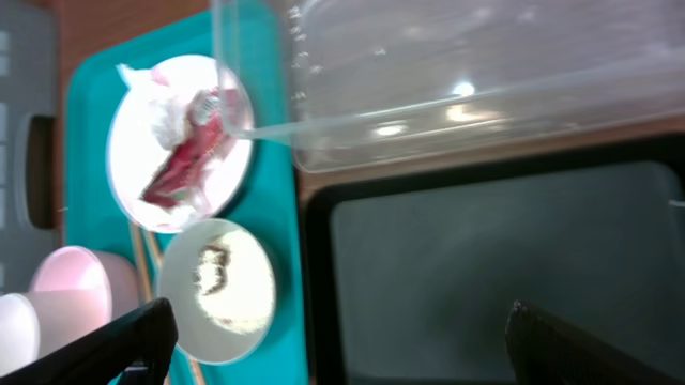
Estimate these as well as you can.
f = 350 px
**Question:** From the camera, how far is the spot at x=608, y=296? In centimetres, please.
**Answer:** 24

**Question:** The spot at x=436, y=83 is how far from the camera? In centimetres, please.
**Answer:** 29

**Question:** At what distance from the camera does the spot at x=424, y=229 appear? In centimetres, please.
**Answer:** 28

**Question:** Is the spot at x=103, y=350 or is the spot at x=354, y=312 the farther one from the camera?
**Answer:** spot at x=354, y=312

**Question:** how far between the spot at x=656, y=150 and the spot at x=306, y=228
In centimetres, please.
**Answer:** 26

